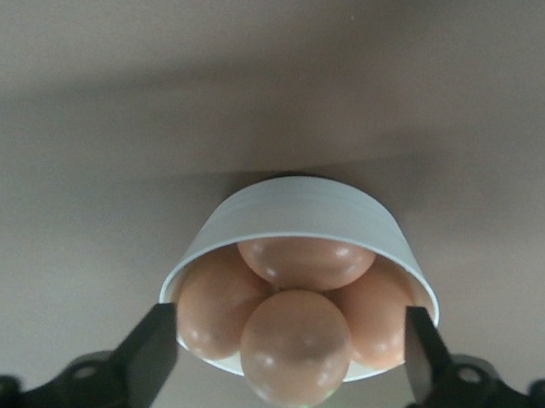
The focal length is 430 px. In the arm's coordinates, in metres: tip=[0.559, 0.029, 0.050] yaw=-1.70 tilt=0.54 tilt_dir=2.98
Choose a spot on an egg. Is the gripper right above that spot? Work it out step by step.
Egg: at (293, 261)
Where the gripper would land: (294, 318)
Offset right in the image: about 0.000 m
Offset up in the image: about 0.019 m
Image right, in the arm's axes = (cos(yaw), sin(yaw)) = (cos(-1.70), sin(-1.70)) = (-0.129, -0.992)
Image up, in the arm's axes = (-sin(yaw), cos(yaw)) = (0.992, -0.129)
Move = offset right * image right + offset up * image up = 0.000 * (-0.129, -0.992) + 0.019 * (0.992, -0.129) = (0.019, -0.002) m
Target = tip + move = (0.559, 0.029) + (0.019, -0.002) = (0.578, 0.027) m
Length of the move = sqrt(0.019^2 + (-0.002)^2) = 0.019 m
Lined up (within 0.02 m)? 0.019 < 0.02, so yes
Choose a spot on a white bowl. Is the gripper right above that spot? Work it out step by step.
White bowl: at (296, 206)
Where the gripper would land: (294, 318)
Offset right in the image: about 0.001 m
Offset up in the image: about 0.036 m
Image right, in the arm's axes = (cos(yaw), sin(yaw)) = (cos(-1.70), sin(-1.70)) = (-0.129, -0.992)
Image up, in the arm's axes = (-sin(yaw), cos(yaw)) = (0.992, -0.129)
Move = offset right * image right + offset up * image up = 0.001 * (-0.129, -0.992) + 0.036 * (0.992, -0.129) = (0.036, -0.006) m
Target = tip + move = (0.559, 0.029) + (0.036, -0.006) = (0.595, 0.023) m
Length of the move = sqrt(0.036^2 + (-0.006)^2) = 0.036 m
Lined up (within 0.02 m)? 0.036 >= 0.02, so no
